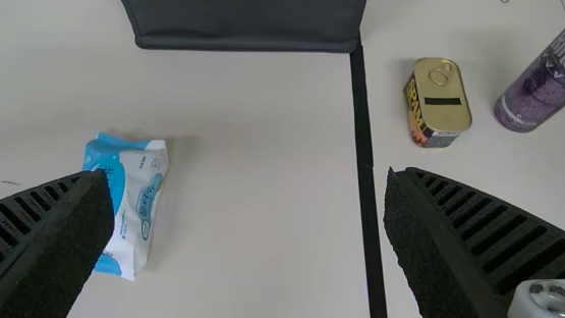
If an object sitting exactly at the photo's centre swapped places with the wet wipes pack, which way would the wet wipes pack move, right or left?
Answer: Right.
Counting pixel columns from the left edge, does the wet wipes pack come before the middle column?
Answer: Yes.
